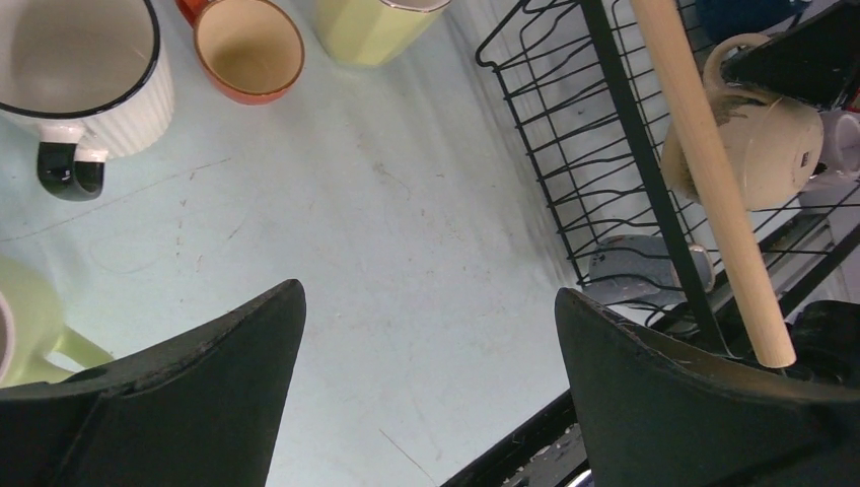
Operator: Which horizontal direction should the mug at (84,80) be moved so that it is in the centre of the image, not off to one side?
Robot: right
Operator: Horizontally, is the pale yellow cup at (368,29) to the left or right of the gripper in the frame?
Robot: left
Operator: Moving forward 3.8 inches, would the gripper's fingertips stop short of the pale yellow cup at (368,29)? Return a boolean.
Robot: true
